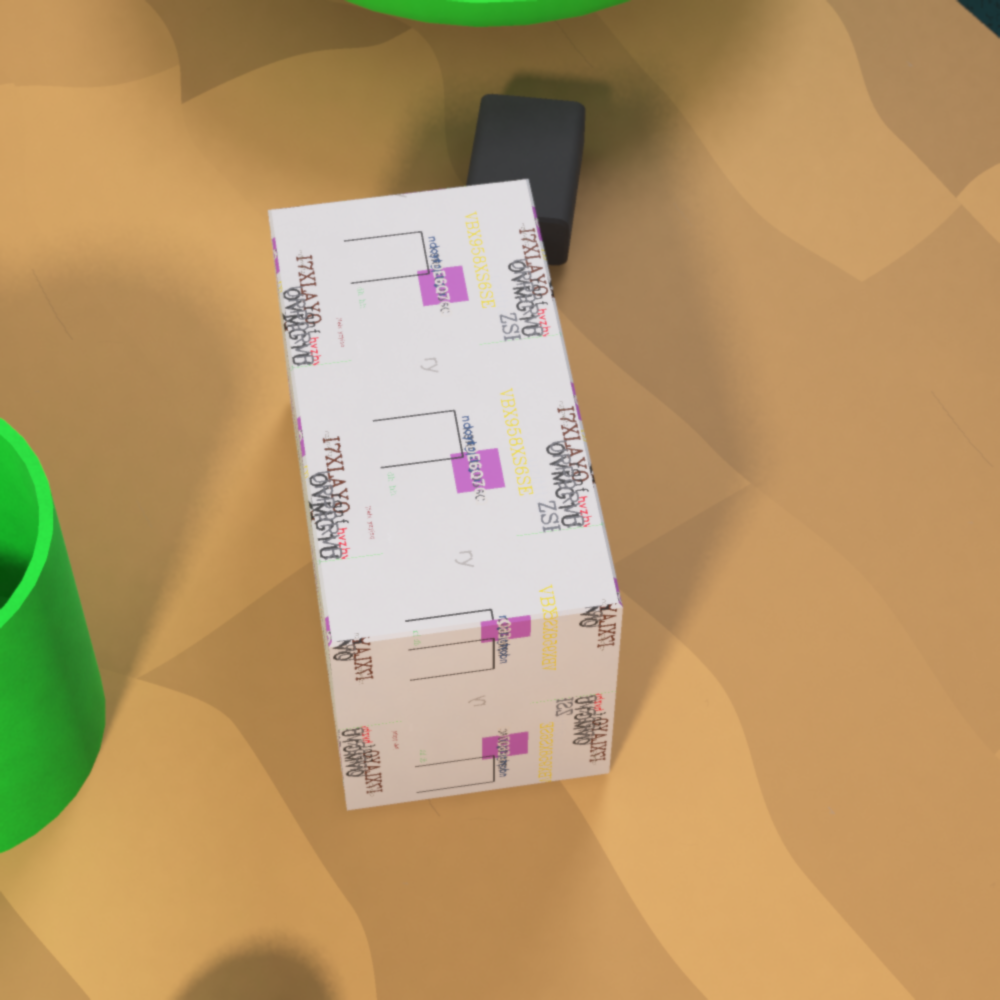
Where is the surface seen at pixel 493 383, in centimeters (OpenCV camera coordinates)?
(-0.1, -2.6, 54.9)

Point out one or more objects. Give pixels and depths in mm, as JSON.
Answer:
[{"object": "charger", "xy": [536, 155], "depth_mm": 664}]

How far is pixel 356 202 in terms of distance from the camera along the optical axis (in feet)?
1.90

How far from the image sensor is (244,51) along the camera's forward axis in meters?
0.71

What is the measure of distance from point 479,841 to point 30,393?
6.96 inches

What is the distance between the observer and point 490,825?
57.2cm

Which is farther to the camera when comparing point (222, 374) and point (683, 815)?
point (222, 374)

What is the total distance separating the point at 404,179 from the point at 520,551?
193 mm

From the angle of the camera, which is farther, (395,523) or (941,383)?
(941,383)

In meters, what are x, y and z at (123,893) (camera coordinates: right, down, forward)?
(-0.087, 0.091, 0.562)

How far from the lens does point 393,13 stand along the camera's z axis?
680 millimetres

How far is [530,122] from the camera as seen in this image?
2.200ft

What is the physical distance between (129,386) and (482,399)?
5.35 inches

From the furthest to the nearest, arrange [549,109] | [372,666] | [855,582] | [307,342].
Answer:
1. [549,109]
2. [855,582]
3. [307,342]
4. [372,666]

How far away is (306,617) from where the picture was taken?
604 mm

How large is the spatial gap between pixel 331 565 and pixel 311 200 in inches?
7.38

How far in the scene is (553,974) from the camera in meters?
0.55

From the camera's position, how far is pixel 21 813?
1.836 ft
